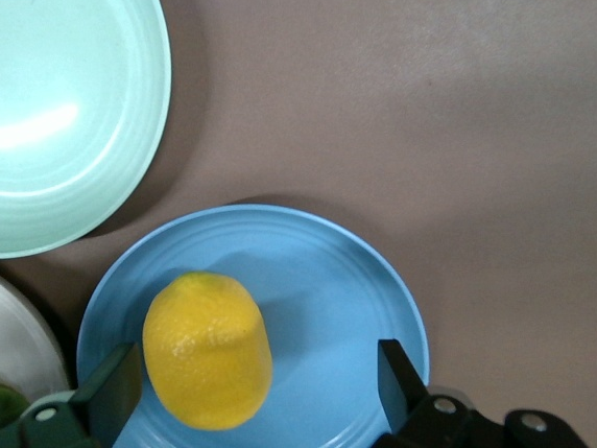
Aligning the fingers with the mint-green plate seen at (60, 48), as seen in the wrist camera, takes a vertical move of 13 cm up.
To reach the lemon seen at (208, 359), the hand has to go left.
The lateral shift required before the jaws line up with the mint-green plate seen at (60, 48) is 11 cm to the left.
